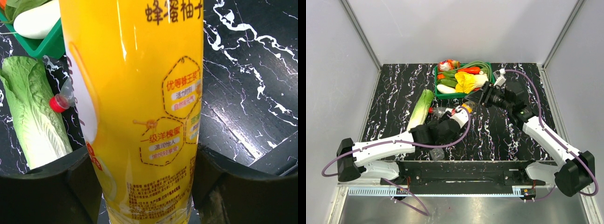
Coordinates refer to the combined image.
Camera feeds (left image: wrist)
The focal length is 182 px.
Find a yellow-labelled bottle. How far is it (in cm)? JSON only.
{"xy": [139, 93], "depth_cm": 6.2}
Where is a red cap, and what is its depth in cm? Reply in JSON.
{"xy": [57, 105], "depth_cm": 32.9}
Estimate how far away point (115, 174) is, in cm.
8.1
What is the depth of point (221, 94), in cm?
29.4
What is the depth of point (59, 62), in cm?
38.7
